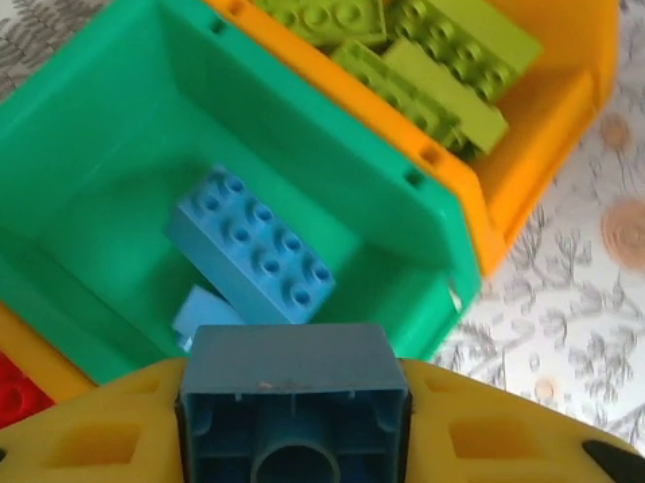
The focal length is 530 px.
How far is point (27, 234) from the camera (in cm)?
23.0
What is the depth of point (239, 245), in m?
0.196
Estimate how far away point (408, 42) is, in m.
0.242
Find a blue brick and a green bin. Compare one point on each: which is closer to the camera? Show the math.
Blue brick: at (291, 411), depth ≈ 7.3 cm
Green bin: at (49, 182), depth ≈ 21.7 cm
Depths: 7.3 < 21.7
Closer: blue brick
